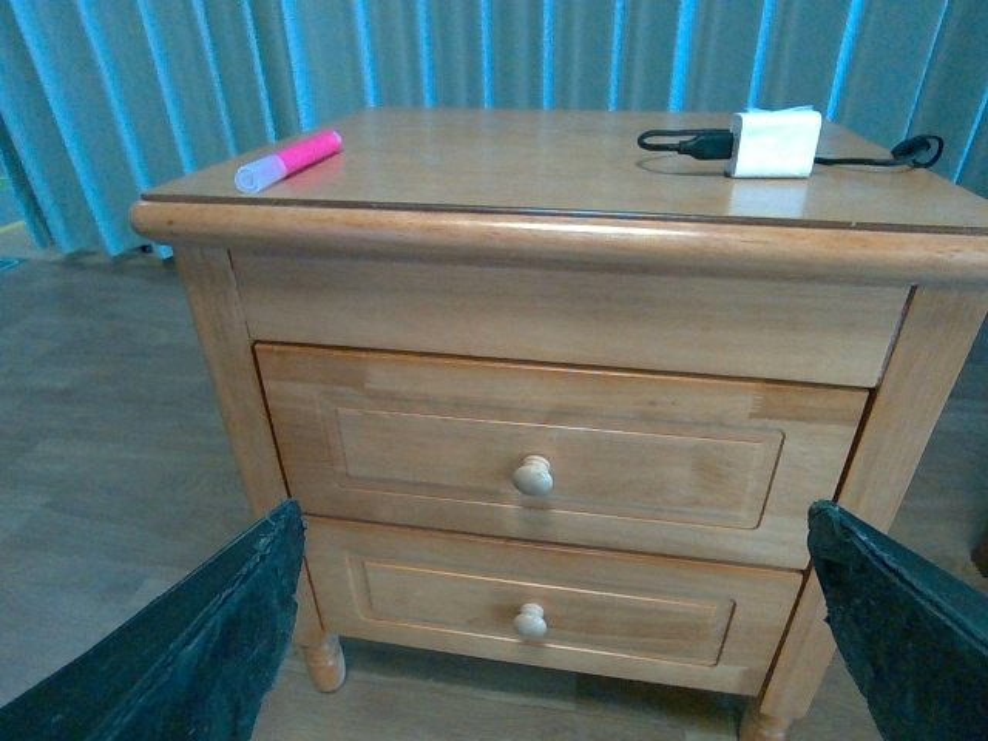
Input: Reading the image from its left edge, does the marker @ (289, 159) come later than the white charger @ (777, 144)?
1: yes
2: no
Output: 2
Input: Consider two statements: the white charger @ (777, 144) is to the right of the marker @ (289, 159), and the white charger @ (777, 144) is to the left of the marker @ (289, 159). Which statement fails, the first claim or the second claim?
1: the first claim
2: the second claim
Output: 2
